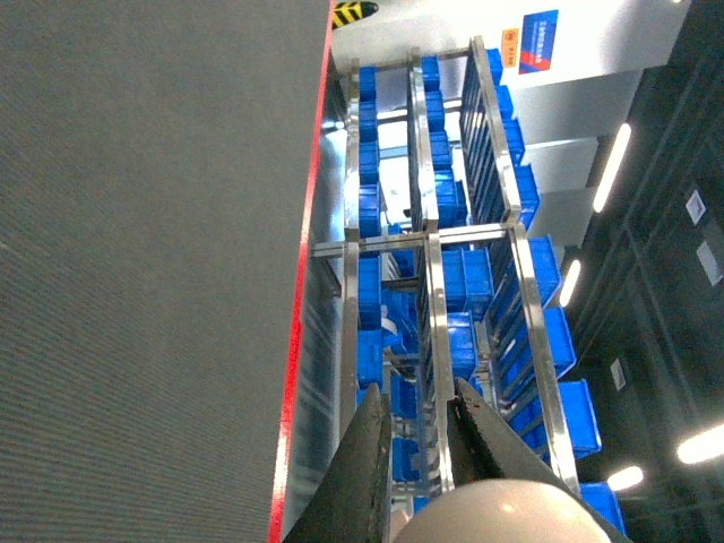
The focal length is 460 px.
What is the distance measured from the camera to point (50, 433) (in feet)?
0.607

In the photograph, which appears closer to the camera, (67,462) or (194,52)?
(67,462)

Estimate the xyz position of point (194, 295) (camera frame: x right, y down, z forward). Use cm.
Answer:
(-11.8, 0.9, 29.9)

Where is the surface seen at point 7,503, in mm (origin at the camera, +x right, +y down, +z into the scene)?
(-135, 82, 166)

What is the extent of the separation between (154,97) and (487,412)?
28.2cm

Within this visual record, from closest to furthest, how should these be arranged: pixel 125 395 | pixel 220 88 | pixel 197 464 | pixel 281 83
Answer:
1. pixel 125 395
2. pixel 197 464
3. pixel 220 88
4. pixel 281 83

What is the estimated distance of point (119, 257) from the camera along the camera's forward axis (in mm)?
233

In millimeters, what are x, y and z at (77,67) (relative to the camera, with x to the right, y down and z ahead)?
(-143, -105, 218)

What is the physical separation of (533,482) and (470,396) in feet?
0.097

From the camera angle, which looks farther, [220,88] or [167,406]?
[220,88]

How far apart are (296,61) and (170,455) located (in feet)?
1.720

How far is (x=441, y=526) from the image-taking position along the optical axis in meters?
0.063

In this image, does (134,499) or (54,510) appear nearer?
(54,510)

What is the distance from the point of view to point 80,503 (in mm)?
196

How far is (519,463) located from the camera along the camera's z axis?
7.2cm

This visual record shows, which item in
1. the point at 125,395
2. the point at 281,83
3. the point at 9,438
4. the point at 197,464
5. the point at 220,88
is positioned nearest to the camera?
the point at 9,438

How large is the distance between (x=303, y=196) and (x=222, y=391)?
30.3cm

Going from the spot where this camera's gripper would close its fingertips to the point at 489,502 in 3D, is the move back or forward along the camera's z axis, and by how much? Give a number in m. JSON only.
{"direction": "back", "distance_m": 0.026}

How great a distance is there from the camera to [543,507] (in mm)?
61

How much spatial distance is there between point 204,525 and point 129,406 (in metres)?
0.108

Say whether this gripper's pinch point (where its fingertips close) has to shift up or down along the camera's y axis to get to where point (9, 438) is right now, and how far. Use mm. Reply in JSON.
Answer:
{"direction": "down", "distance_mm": 36}

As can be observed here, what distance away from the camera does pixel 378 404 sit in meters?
0.085

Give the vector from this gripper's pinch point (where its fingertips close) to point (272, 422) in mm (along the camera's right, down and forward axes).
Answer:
(-97, 100, 295)

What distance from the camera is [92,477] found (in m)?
0.204

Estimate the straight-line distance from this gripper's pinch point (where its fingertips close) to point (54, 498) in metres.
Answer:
0.176

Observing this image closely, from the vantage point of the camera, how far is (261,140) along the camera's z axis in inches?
17.89

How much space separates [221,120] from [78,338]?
226 mm
